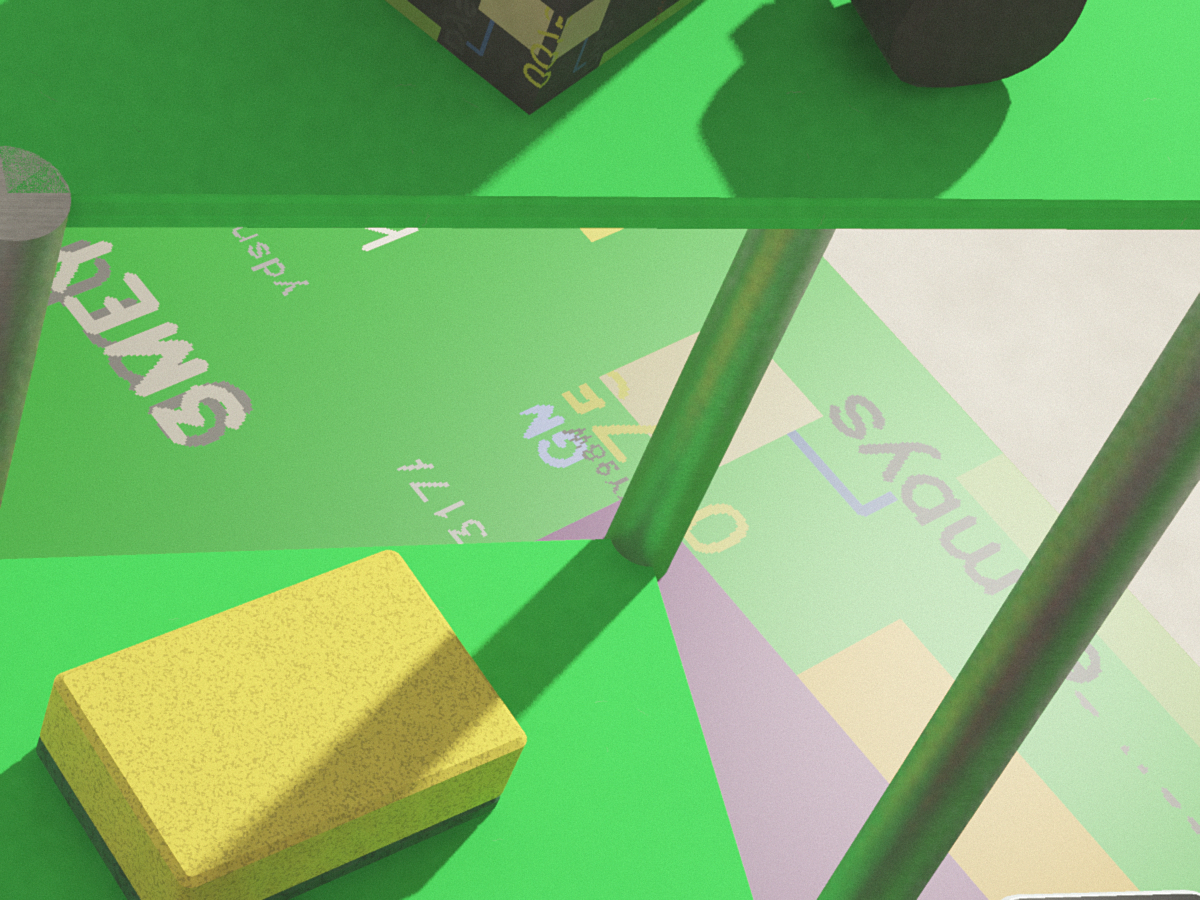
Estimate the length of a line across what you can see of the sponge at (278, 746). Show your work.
Physical span ≈ 11.0 cm
Opposite edges: (79, 822), (480, 670)
Span in pixels = sqrt((480 - 79)^2 + (822 - 670)^2) = 429 px
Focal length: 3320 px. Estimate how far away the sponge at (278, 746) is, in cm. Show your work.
Depth = focal length * physical span / span in pixels = 3320 * 11.0 / 429 = 85.1 cm
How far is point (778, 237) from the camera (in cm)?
84.0
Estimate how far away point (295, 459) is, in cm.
94.3
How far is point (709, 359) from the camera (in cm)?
87.9
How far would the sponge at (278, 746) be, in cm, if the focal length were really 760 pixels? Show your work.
Depth = focal length * physical span / span in pixels = 760 * 11.0 / 429 = 19.5 cm
